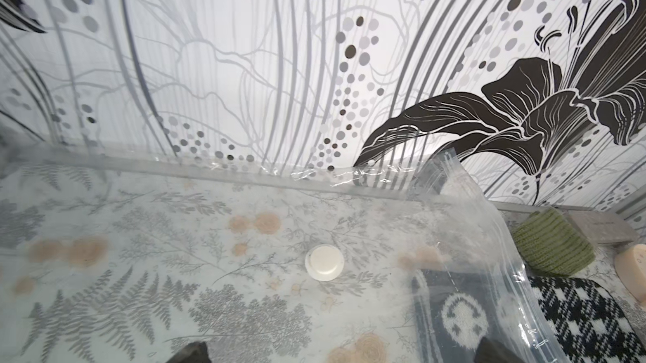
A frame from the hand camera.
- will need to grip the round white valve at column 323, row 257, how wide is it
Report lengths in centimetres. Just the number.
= 5.2
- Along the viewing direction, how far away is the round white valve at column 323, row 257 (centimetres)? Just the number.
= 38.4
